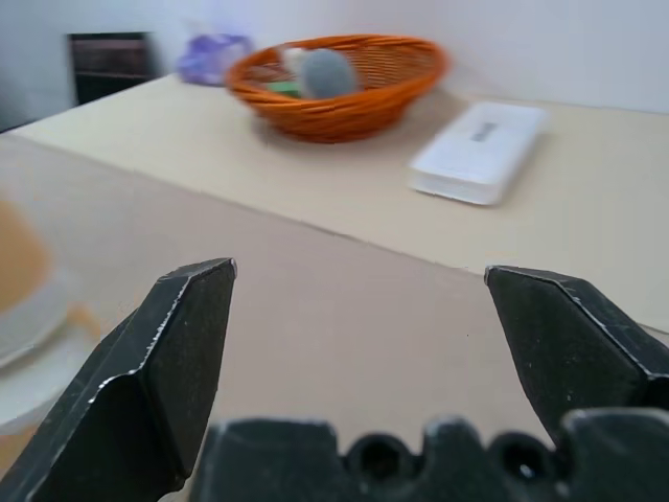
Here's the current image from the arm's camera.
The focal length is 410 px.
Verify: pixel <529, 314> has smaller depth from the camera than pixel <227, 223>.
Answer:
yes
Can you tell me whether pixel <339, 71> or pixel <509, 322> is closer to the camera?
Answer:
pixel <509, 322>
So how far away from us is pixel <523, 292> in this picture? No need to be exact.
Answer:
9 centimeters
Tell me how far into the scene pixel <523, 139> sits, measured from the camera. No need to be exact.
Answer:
41 centimeters
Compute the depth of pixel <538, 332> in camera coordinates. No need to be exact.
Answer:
8 centimeters
